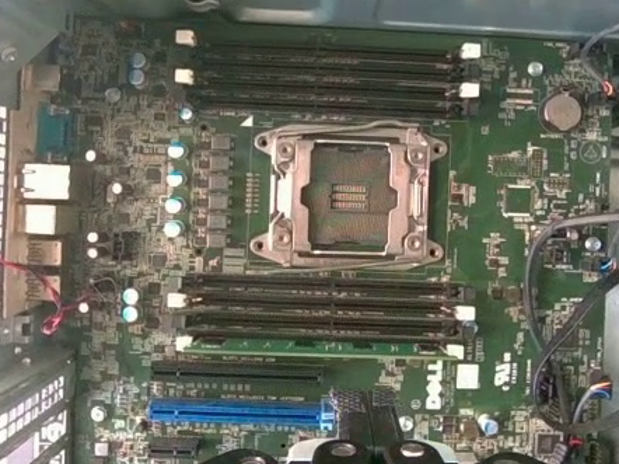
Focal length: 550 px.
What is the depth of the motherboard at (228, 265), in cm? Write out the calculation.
Physical size ≈ 25.6 cm
Opposite edges: (36, 264), (522, 269)
Apparent size = √((522 − 36)² + (269 − 264)²) = 486 px
Depth = focal length × physical size / apparent size = 550 × 25.6 / 486 = 29.0 cm
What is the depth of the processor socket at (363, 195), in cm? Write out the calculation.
Physical size ≈ 8.4 cm
Opposite edges: (270, 194), (427, 196)
Apparent size = √((427 − 270)² + (196 − 194)²) = 157 px
Depth = focal length × physical size / apparent size = 550 × 8.4 / 157 = 29.4 cm
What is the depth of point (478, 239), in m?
0.302
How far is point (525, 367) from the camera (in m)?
0.301
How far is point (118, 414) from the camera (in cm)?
29.6
